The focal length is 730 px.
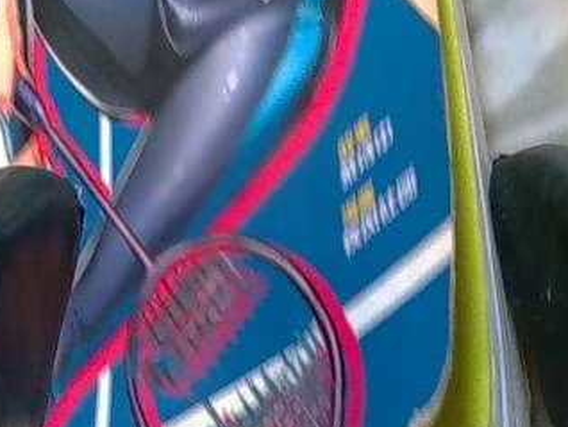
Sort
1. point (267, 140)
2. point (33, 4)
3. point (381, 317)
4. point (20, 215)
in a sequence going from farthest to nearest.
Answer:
1. point (33, 4)
2. point (267, 140)
3. point (381, 317)
4. point (20, 215)

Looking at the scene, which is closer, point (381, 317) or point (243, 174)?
point (381, 317)

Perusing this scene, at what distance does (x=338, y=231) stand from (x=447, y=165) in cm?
1.9

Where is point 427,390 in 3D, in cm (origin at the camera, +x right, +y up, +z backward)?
(1.9, -2.4, -9.4)

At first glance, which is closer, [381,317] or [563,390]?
[563,390]

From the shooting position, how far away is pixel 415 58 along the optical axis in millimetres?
112

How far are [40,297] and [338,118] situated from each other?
0.057m

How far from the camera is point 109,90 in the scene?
149mm

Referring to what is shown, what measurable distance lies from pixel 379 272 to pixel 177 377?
0.042m

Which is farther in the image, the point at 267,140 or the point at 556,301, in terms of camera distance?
the point at 267,140

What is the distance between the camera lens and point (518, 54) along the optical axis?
4.29 inches

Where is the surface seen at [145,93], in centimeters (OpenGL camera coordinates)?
(-2.8, 2.3, -14.2)

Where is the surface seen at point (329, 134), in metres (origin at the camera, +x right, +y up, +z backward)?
(0.007, 0.012, -0.115)

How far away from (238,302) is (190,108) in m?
0.039

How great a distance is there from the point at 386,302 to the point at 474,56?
4.2cm

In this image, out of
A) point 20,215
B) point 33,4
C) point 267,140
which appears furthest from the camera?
point 33,4

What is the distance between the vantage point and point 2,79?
0.173 metres

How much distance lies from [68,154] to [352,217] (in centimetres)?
7.2

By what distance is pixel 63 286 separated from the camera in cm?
9.1

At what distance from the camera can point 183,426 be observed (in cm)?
11.8

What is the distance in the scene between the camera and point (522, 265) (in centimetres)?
9.4

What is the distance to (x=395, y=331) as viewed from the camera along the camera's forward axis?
0.099 meters

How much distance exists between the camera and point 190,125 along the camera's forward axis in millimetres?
132
